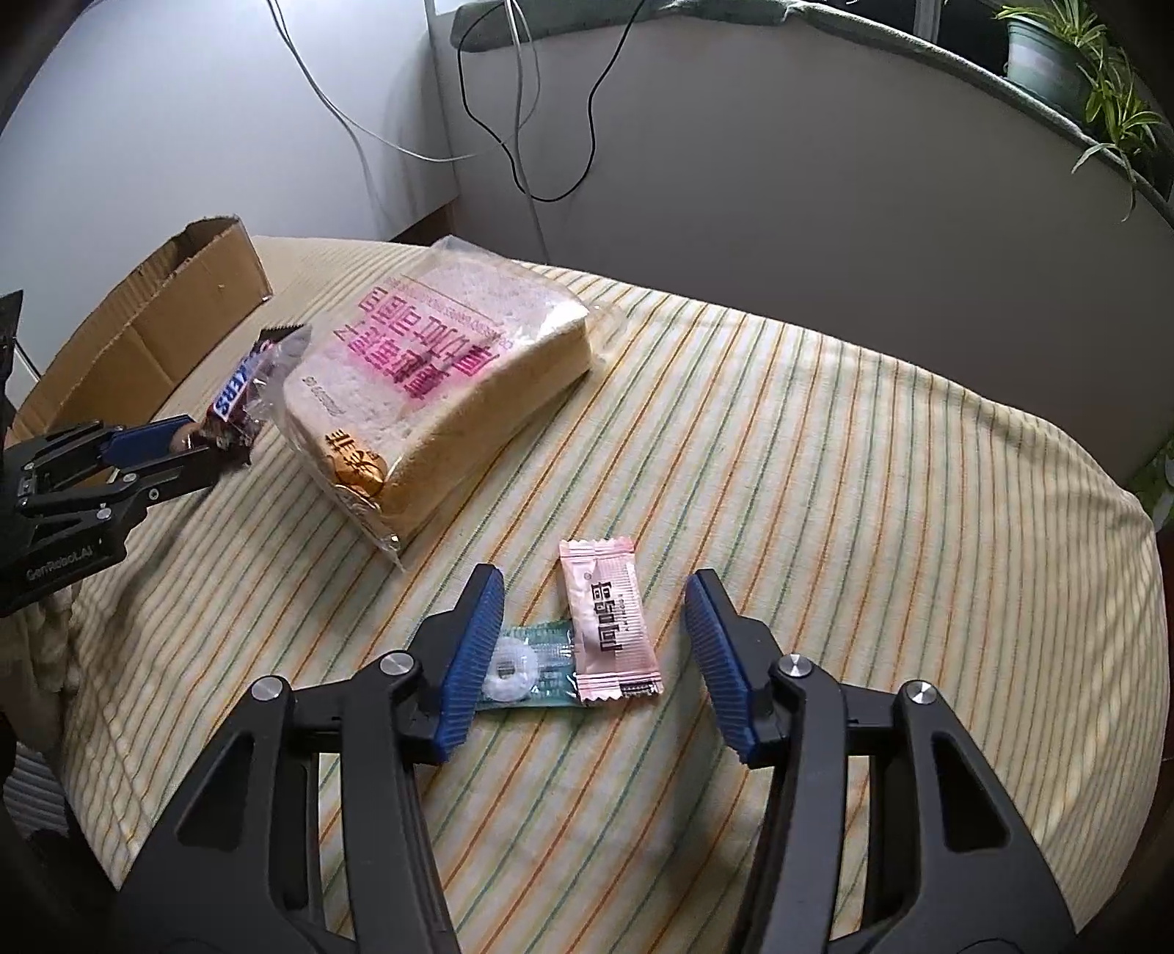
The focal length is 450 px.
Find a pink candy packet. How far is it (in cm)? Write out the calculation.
Position in the image: (613, 650)
Edge pixels: (573, 622), (643, 613)
Apparent size = √((643 - 573)² + (622 - 613)²) = 71 px
True size ≈ 1.9 cm
Distance from the camera = focal length × true size / apparent size = 450 × 1.9 / 71 = 12.0 cm
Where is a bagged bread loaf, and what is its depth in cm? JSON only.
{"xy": [413, 382], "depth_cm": 13.7}
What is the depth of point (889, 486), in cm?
13.7
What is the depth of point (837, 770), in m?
0.048
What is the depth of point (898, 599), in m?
0.115
